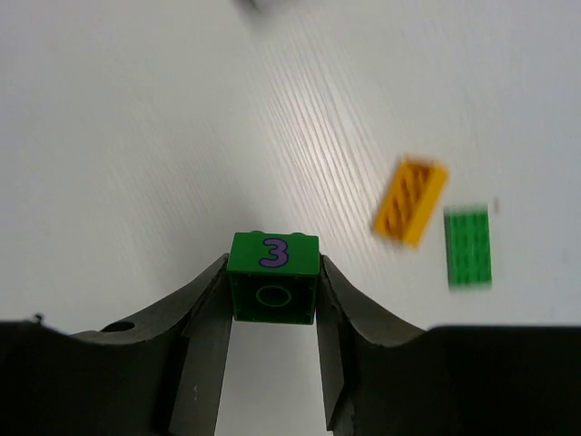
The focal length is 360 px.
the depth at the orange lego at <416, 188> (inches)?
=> In camera coordinates, the orange lego at <416, 188> has a depth of 11.1 inches.
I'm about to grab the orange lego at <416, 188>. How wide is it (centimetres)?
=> The estimated width of the orange lego at <416, 188> is 3.7 centimetres.
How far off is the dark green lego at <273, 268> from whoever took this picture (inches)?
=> From the viewpoint of this photo, the dark green lego at <273, 268> is 4.7 inches away.
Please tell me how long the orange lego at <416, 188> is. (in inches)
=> Along its longest axis, the orange lego at <416, 188> measures 2.6 inches.
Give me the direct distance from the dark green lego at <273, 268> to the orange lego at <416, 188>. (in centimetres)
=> Going straight from the dark green lego at <273, 268> to the orange lego at <416, 188> covers 19.7 centimetres.
